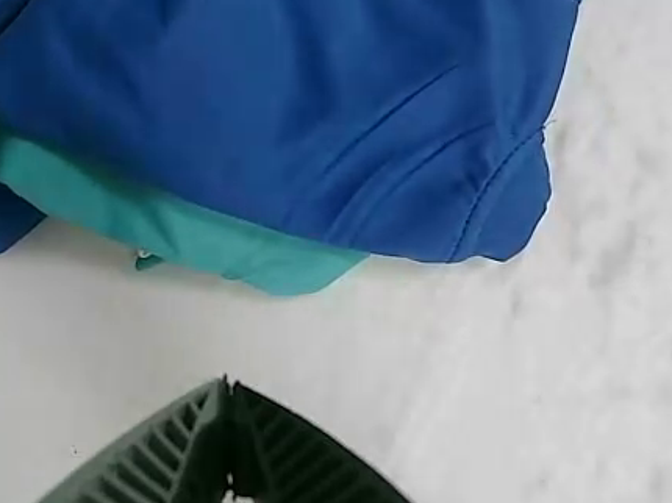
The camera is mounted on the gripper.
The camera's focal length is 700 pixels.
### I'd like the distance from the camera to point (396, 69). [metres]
Looks like 0.258 metres.

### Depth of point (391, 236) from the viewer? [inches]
It's about 10.4 inches away.

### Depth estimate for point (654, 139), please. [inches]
I'd estimate 11.2 inches.

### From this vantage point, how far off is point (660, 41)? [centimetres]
I'd say 29.0 centimetres.

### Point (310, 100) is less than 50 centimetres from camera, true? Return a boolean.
True

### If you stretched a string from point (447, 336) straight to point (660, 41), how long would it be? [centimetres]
Looks like 14.1 centimetres.

